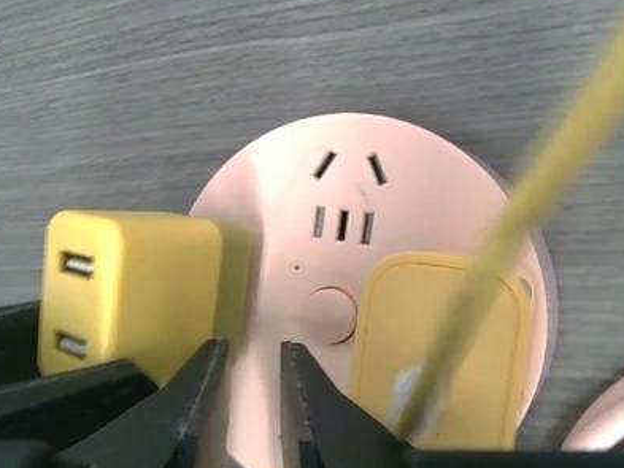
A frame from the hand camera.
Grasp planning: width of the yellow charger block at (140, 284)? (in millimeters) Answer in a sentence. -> The physical width of the yellow charger block at (140, 284) comes out to 33 millimeters.
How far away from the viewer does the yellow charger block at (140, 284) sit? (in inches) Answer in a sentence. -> The yellow charger block at (140, 284) sits 5.1 inches from the camera.
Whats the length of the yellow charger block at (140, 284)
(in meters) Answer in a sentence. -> Lengthwise, the yellow charger block at (140, 284) comes in at around 0.049 meters.
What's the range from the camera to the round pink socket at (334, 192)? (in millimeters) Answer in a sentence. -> From where the picture was taken, the round pink socket at (334, 192) is about 152 millimeters away.
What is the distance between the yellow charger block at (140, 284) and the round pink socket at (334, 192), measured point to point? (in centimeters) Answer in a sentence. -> The straight-line distance between the yellow charger block at (140, 284) and the round pink socket at (334, 192) is 5.3 centimeters.
